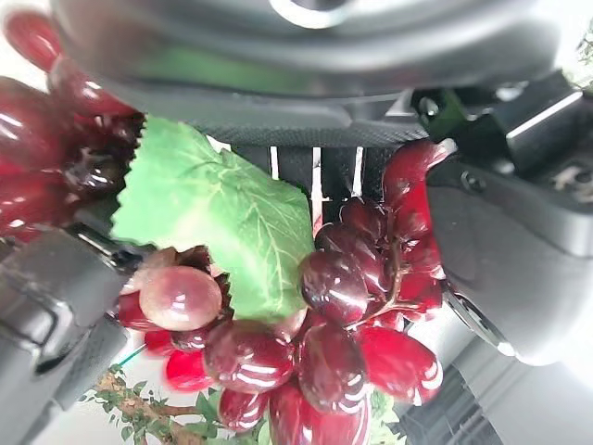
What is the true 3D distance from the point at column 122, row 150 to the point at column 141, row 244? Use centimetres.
4.4 cm
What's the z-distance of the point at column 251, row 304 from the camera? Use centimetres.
8.3 cm
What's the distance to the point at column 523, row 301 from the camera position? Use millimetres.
60 mm
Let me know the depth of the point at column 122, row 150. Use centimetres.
10.0 cm
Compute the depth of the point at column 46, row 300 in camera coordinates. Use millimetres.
68 mm
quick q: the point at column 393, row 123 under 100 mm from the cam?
Yep
